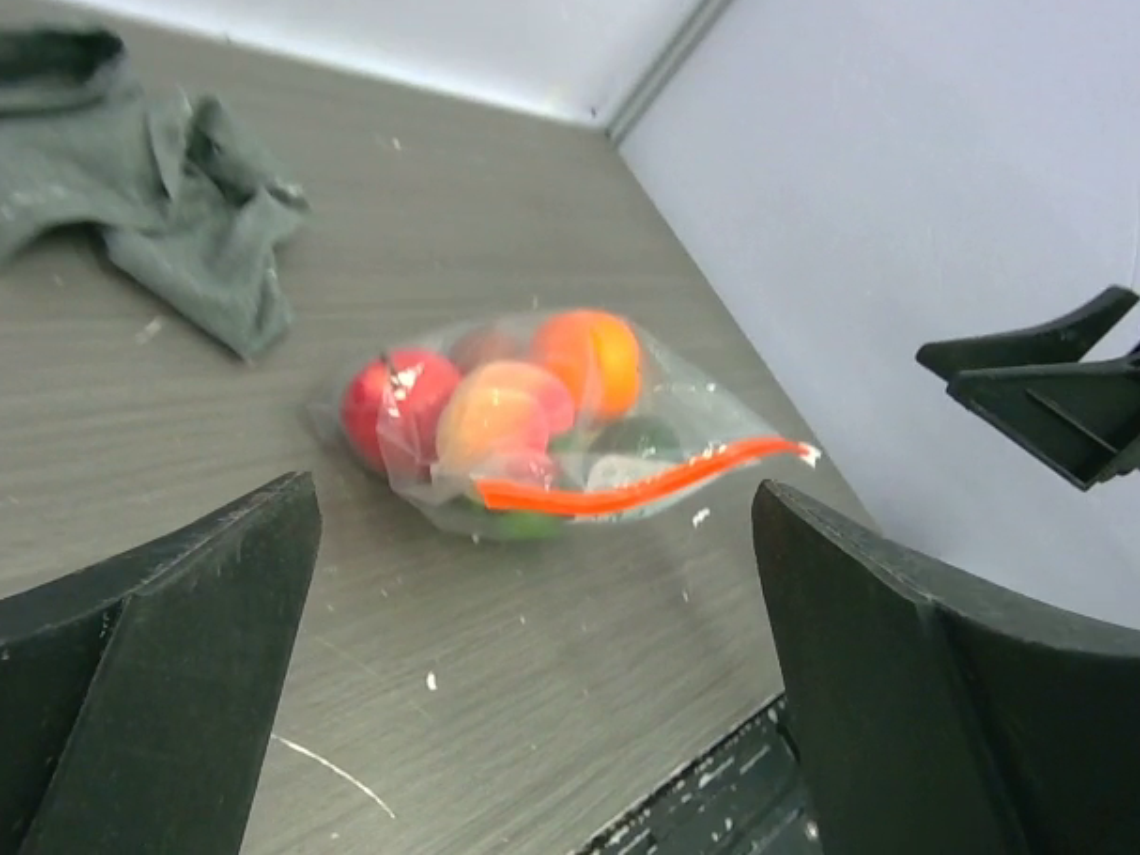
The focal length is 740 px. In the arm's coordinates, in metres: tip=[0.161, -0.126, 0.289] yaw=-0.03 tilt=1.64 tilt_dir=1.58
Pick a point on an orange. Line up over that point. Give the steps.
Orange: pixel (588, 348)
Going straight down, the gripper lands at: (197, 817)
Gap right in the image ≈ 0.120 m
Gap up in the image ≈ 0.245 m
Image right, in the arm's axes = (cos(yaw), sin(yaw)) = (cos(-0.03), sin(-0.03)) = (1.000, -0.030)
Image up, in the arm's axes = (-sin(yaw), cos(yaw)) = (0.030, 1.000)
Move = gap right × image right + gap up × image up = 0.120 × (1.000, -0.030) + 0.245 × (0.030, 1.000) = (0.127, 0.241) m
Goal = tip + move = (0.161, -0.126) + (0.127, 0.241) = (0.288, 0.115) m
Length of the move = √(0.127² + 0.241²) = 0.272 m
Lined up before moving (within 0.02 m)? 0.272 ≥ 0.02, so no
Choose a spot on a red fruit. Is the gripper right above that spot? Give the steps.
Red fruit: pixel (391, 403)
Going straight down, the gripper lands at: (197, 817)
Gap right in the image ≈ 0.027 m
Gap up in the image ≈ 0.208 m
Image right, in the arm's axes = (cos(yaw), sin(yaw)) = (cos(-0.03), sin(-0.03)) = (1.000, -0.030)
Image up, in the arm's axes = (-sin(yaw), cos(yaw)) = (0.030, 1.000)
Move = gap right × image right + gap up × image up = 0.027 × (1.000, -0.030) + 0.208 × (0.030, 1.000) = (0.033, 0.207) m
Goal = tip + move = (0.161, -0.126) + (0.033, 0.207) = (0.194, 0.081) m
Length of the move = √(0.033² + 0.207²) = 0.210 m
Lined up (within 0.02 m)? 0.210 ≥ 0.02, so no
